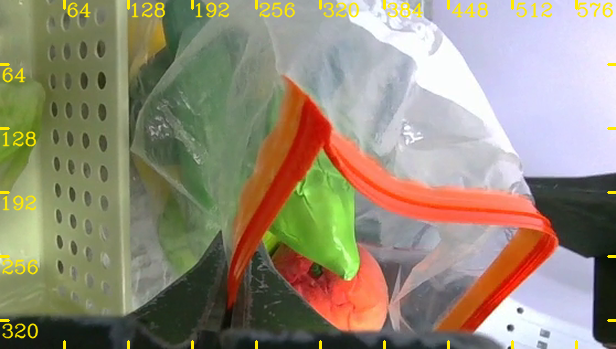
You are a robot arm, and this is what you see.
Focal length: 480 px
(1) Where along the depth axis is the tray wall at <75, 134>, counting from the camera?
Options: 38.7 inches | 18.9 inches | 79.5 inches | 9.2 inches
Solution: 9.2 inches
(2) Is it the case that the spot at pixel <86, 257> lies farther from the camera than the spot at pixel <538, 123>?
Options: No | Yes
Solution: No
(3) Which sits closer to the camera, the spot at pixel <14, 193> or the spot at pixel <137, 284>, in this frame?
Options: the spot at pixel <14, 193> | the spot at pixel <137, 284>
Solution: the spot at pixel <14, 193>
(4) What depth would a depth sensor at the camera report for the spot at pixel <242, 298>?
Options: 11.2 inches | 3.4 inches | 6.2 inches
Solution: 3.4 inches
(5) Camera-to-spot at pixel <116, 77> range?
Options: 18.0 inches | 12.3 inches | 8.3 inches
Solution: 8.3 inches
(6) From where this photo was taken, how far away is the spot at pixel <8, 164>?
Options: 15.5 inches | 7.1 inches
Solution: 7.1 inches
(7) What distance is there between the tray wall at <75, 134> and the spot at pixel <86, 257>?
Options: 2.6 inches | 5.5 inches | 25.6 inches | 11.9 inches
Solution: 2.6 inches
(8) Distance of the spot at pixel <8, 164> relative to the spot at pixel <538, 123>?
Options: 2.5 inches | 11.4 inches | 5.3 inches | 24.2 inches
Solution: 24.2 inches
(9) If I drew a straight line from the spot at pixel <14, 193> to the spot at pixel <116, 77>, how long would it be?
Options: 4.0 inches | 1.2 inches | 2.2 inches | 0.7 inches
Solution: 4.0 inches
